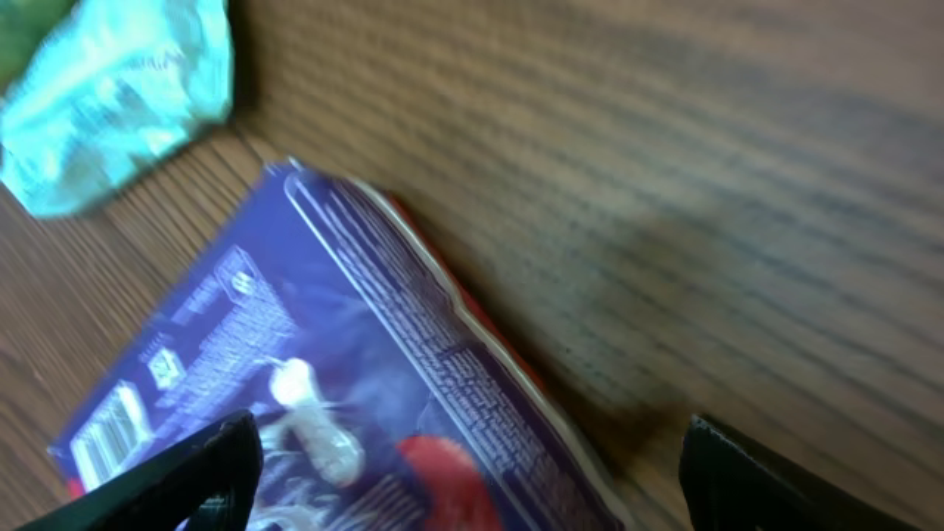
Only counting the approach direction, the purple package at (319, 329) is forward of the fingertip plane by 0.9 in.
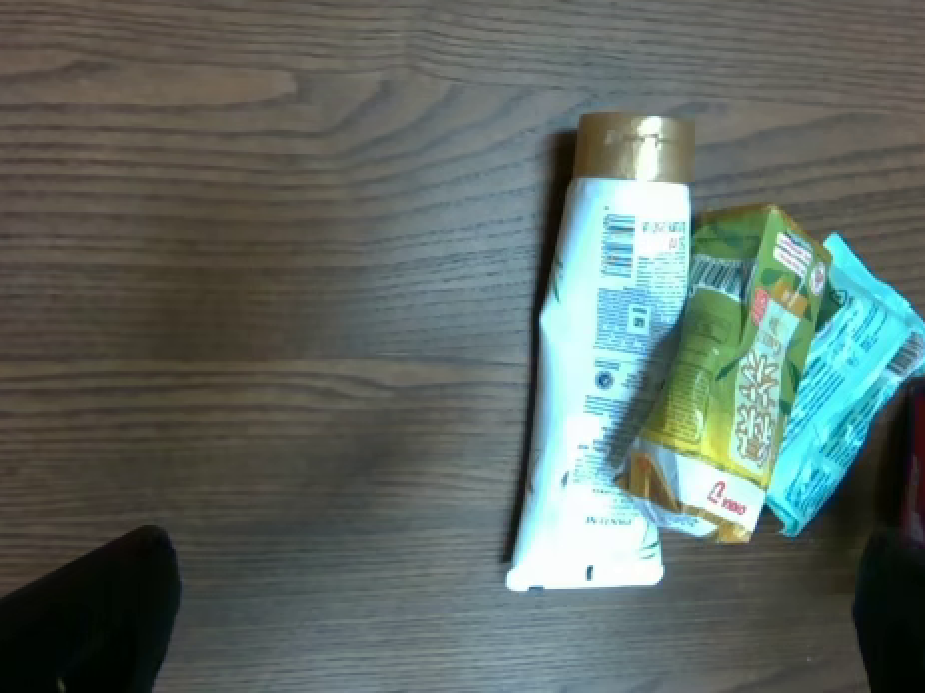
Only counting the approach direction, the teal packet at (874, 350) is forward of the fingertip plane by 7.5 in.
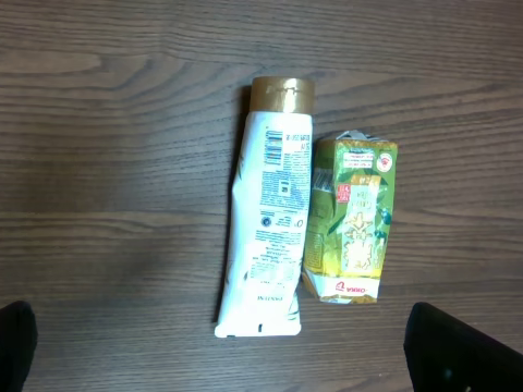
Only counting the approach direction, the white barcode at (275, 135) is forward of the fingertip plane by 7.1 in.
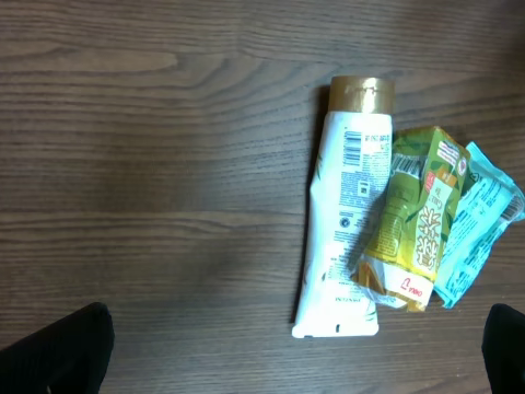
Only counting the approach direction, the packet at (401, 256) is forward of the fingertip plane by 5.1 in.
